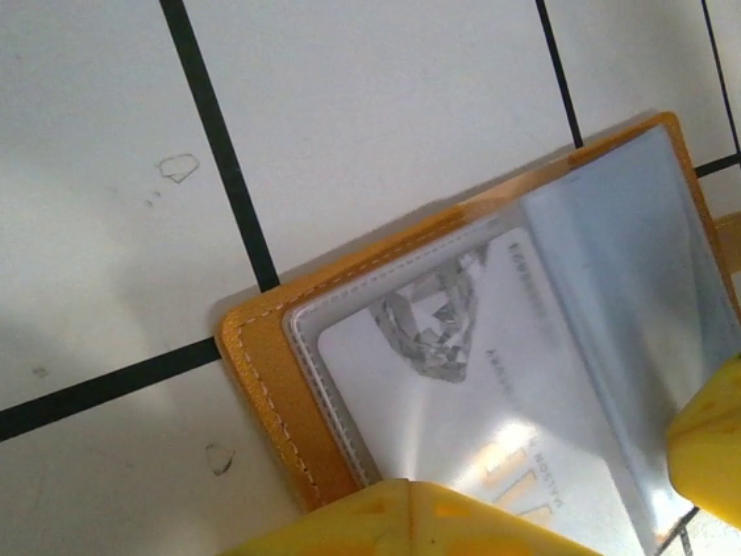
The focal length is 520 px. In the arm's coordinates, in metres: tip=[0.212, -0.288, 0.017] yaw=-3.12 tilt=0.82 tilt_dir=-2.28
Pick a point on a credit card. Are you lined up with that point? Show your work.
Credit card: at (465, 395)
Going straight down, the gripper lands at: (377, 499)
Gap right in the picture ~ 0.013 m
Gap up in the picture ~ 0.020 m
Picture right, in the arm's axes = (cos(yaw), sin(yaw)) = (cos(-3.12), sin(-3.12)) = (-1.000, -0.022)
Picture up, in the arm's axes = (-sin(yaw), cos(yaw)) = (0.022, -1.000)
Move = gap right * picture right + gap up * picture up = 0.013 * (-1.000, -0.022) + 0.020 * (0.022, -1.000) = (-0.013, -0.020) m
New position = tip + move = (0.212, -0.288) + (-0.013, -0.020) = (0.199, -0.308) m
Length of the move = sqrt((-0.013)**2 + (-0.020)**2) = 0.024 m
Lined up (within 0.02 m)? 0.024 >= 0.02, so no
